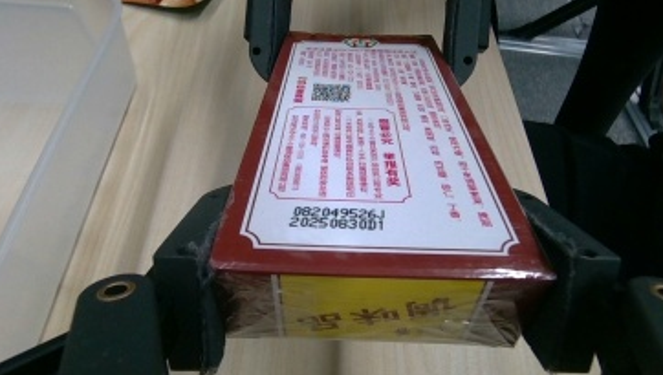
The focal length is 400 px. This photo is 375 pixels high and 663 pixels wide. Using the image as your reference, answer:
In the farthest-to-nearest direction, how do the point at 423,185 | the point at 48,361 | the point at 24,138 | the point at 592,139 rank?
the point at 592,139
the point at 24,138
the point at 423,185
the point at 48,361

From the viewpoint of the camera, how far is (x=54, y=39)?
18.0 cm

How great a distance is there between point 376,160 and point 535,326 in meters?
0.046

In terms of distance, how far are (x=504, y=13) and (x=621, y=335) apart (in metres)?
1.416

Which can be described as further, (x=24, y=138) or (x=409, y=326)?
(x=24, y=138)

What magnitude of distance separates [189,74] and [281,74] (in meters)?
0.128

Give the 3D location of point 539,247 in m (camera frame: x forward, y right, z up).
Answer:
(0.072, 0.038, -0.011)

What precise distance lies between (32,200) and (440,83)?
0.457 ft

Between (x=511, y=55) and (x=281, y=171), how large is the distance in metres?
1.239

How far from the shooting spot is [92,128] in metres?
0.171

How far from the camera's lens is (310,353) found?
15.9 cm

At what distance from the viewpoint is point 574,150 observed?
330 mm

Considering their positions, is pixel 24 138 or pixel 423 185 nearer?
pixel 423 185

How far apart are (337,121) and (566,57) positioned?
1.322m

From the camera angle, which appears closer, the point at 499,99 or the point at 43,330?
the point at 43,330

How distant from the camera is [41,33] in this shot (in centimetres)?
17.8

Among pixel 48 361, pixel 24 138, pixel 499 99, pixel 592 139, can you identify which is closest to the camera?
pixel 48 361

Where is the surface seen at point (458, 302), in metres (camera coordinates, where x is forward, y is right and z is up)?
(0.071, 0.023, -0.021)

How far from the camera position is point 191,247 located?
68 millimetres

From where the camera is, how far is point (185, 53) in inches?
9.73

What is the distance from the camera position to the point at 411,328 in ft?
0.246

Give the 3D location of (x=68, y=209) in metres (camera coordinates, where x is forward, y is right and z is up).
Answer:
(0.157, -0.105, -0.009)

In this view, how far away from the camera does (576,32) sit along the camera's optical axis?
1.228 meters
